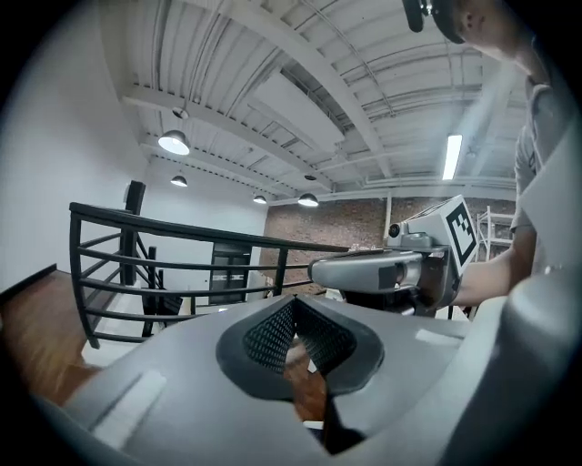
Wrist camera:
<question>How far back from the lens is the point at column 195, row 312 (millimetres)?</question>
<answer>Roughly 3935 millimetres.</answer>
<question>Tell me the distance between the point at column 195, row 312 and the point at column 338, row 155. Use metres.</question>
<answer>Roughly 6.503 metres.</answer>
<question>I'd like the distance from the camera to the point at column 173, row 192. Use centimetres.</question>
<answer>Roughly 420.8 centimetres.</answer>
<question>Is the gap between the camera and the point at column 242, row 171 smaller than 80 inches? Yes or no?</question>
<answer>No.</answer>
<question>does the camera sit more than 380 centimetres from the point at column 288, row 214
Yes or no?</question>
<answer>Yes.</answer>
